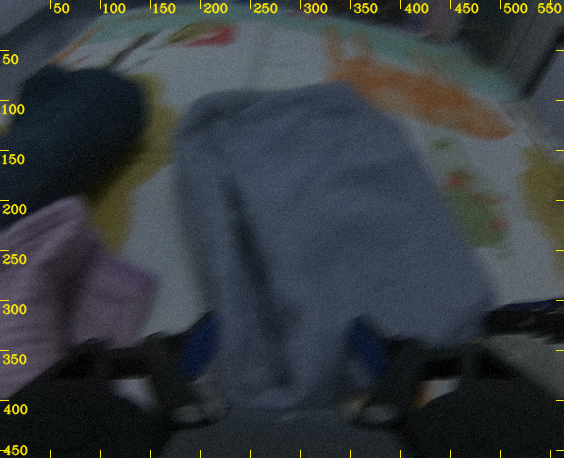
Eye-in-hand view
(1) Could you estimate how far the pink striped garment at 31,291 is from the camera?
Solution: 14 cm
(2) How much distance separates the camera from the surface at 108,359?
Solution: 8 cm
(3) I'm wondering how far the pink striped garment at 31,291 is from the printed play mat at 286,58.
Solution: 48 cm
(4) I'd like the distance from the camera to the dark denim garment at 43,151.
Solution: 20 cm
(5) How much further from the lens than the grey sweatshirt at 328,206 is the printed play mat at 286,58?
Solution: 25 cm
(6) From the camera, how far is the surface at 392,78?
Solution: 48 cm
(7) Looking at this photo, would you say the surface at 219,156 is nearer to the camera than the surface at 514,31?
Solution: yes
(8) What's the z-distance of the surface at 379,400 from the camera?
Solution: 6 cm
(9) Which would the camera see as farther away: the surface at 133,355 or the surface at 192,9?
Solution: the surface at 192,9
